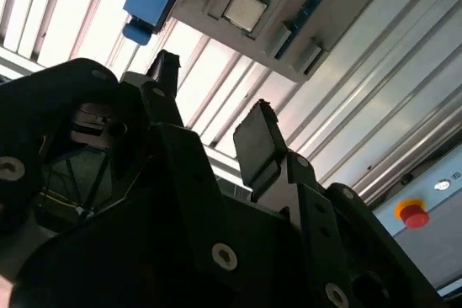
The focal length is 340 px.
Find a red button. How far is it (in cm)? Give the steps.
Position in the image: (414, 216)
Endpoints: (406, 225), (422, 209)
Span in the image = √((422 − 406)² + (225 − 209)²) = 23 px
Actual span ≈ 2.7 cm
Distance from the camera = focal length × actual span / span in the image = 340 × 2.7 / 23 = 39.9 cm
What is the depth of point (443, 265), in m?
0.484
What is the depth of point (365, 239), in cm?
10.0
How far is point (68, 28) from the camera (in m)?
0.362
